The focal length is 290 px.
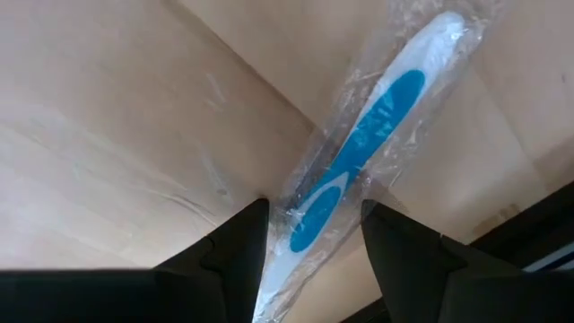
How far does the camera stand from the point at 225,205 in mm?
95

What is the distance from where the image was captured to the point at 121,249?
99 millimetres

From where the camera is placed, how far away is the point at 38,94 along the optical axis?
0.228 ft

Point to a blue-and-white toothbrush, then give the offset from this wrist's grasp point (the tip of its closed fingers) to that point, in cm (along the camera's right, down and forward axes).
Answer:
(377, 135), offset (1.6, -2.8, -2.2)

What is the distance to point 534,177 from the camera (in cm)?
10.7

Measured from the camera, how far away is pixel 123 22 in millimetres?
64

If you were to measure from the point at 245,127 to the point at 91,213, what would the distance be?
0.184 ft

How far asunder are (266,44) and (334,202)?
0.055 metres

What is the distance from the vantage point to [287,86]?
7.7cm

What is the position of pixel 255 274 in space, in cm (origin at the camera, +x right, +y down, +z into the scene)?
(-1.0, 3.2, 8.6)

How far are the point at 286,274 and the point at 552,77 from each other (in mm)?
111

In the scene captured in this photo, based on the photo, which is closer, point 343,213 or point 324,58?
point 324,58

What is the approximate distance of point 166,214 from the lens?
0.094 m

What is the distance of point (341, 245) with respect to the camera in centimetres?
11.4

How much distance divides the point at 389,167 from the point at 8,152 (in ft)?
0.359

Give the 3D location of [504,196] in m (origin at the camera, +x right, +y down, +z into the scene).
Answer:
(0.082, 0.012, 0.110)

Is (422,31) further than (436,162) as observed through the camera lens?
No
